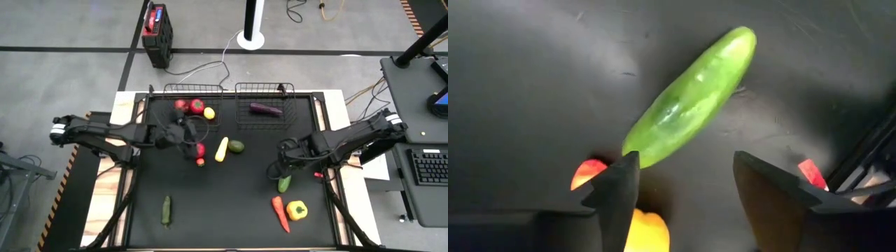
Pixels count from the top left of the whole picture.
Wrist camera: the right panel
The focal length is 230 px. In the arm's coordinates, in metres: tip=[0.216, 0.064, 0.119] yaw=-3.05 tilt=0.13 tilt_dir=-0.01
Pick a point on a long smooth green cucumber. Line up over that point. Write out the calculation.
Long smooth green cucumber: pixel (689, 96)
Going straight down, the gripper lands at: (696, 111)
Offset right in the picture ≈ -0.007 m
Offset up in the picture ≈ 0.013 m
Picture right, in the arm's axes = (cos(yaw), sin(yaw)) = (cos(-3.05), sin(-3.05)) = (-0.996, -0.091)
Picture up, in the arm's axes = (-sin(yaw), cos(yaw)) = (0.091, -0.996)
Move = offset right × picture right + offset up × picture up = -0.007 × (-0.996, -0.091) + 0.013 × (0.091, -0.996) = (0.008, -0.012) m
New position = tip + move = (0.216, 0.064) + (0.008, -0.012) = (0.224, 0.052) m
Length of the move = √(0.008² + (-0.012)²) = 0.014 m
Lined up before moving (within 0.02 m)? 0.014 < 0.02, so yes
